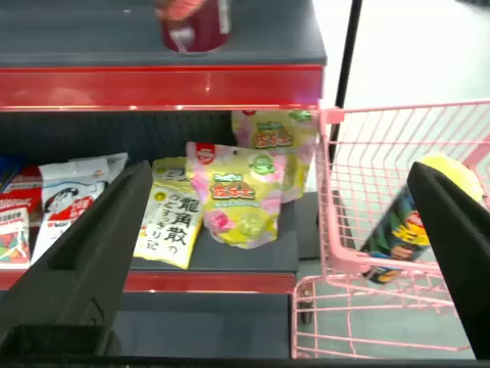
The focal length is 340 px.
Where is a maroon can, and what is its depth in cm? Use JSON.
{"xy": [196, 21], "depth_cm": 28.8}
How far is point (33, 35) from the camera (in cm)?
35.8
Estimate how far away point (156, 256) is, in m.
0.63
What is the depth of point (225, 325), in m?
0.94
